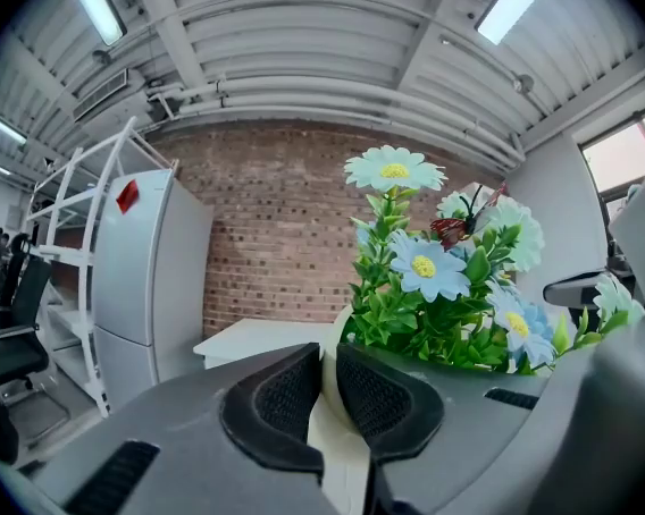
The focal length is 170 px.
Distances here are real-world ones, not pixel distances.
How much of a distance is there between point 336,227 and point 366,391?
1264mm

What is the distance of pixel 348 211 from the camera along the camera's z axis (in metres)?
1.318

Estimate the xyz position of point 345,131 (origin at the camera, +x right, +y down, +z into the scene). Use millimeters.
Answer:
(220, -1204, 1415)

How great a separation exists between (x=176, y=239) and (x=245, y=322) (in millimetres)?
657

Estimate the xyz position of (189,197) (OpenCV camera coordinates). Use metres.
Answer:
(-0.775, -0.351, 0.827)

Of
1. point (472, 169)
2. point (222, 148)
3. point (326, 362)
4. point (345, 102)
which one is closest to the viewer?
point (326, 362)

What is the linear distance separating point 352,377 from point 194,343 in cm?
133.5

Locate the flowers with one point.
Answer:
[442, 289]

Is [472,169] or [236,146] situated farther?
[472,169]

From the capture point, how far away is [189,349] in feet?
2.823

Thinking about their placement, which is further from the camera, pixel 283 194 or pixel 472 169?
pixel 472 169

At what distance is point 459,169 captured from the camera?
1503 millimetres

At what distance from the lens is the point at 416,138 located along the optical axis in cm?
147.7

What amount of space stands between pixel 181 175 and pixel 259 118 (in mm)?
913

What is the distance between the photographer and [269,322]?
3.595 feet

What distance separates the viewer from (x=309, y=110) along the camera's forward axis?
122.2 cm

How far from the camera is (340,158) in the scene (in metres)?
1.368

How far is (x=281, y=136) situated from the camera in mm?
1346
